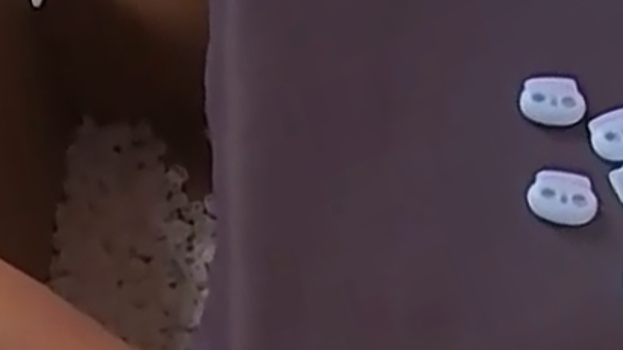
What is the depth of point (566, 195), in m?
0.330
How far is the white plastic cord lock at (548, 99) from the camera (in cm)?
35.1
